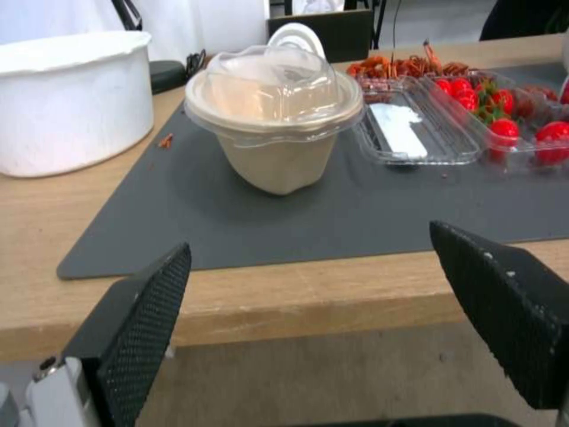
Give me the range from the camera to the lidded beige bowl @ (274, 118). ~8.6 in
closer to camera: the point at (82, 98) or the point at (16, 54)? The point at (82, 98)
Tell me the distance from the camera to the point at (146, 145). ~15.2 in
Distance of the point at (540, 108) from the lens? ~12.2 in
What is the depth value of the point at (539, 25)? ~56.8 in
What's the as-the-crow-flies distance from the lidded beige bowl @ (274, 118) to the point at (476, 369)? ~42.3 in
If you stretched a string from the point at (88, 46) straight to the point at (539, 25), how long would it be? ~76.4 in
